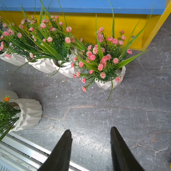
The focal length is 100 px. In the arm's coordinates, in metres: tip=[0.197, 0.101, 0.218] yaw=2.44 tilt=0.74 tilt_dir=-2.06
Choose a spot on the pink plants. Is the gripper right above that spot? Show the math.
Pink plants: pixel (108, 65)
Where the gripper would land: (102, 118)
Offset right in the picture ≈ 0.023 m
Offset up in the picture ≈ 0.097 m
Picture right, in the arm's axes = (cos(yaw), sin(yaw)) = (cos(2.44), sin(2.44)) = (-0.764, 0.645)
Picture up, in the arm's axes = (-sin(yaw), cos(yaw)) = (-0.645, -0.764)
Move = offset right × picture right + offset up × picture up = 0.023 × (-0.764, 0.645) + 0.097 × (-0.645, -0.764) = (-0.080, -0.059) m
New position = tip + move = (0.197, 0.101) + (-0.080, -0.059) = (0.117, 0.042) m
Length of the move = √((-0.080)² + (-0.059)²) = 0.099 m
Lined up (within 0.02 m)? 0.099 ≥ 0.02, so no
